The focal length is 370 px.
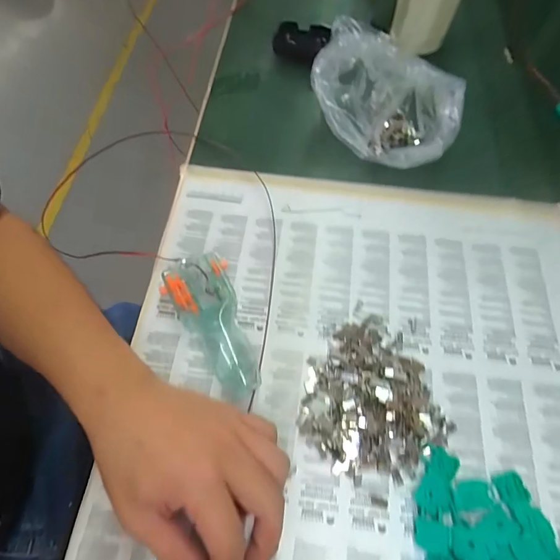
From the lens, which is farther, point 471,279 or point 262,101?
point 262,101

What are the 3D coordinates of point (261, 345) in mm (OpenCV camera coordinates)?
(-15, 55, 309)

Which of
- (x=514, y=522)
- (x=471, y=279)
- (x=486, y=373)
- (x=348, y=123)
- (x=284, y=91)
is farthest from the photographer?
(x=284, y=91)

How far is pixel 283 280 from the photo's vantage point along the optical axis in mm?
336

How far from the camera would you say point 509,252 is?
1.151ft

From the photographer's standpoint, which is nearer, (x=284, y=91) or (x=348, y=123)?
(x=348, y=123)

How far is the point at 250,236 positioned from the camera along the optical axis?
35.9 cm

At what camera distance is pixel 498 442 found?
277 millimetres

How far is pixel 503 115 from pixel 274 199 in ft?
1.22

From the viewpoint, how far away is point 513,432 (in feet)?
0.92

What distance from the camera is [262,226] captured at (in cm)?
36.4

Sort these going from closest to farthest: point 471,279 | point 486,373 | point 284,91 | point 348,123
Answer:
1. point 486,373
2. point 471,279
3. point 348,123
4. point 284,91

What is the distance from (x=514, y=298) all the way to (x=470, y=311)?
4.3cm

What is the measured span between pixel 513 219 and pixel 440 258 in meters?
0.10

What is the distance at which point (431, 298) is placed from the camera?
1.074ft

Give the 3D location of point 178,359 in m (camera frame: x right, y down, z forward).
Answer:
(-0.084, 0.065, 0.303)

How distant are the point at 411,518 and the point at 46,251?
0.35 m

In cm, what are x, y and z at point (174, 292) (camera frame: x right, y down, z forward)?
(-8.7, 1.0, 30.4)

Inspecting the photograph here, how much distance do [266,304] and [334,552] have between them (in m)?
0.18

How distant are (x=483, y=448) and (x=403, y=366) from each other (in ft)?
0.26

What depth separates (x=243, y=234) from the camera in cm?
36.0

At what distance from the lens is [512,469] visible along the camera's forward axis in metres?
0.27

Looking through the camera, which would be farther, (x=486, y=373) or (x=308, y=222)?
(x=308, y=222)
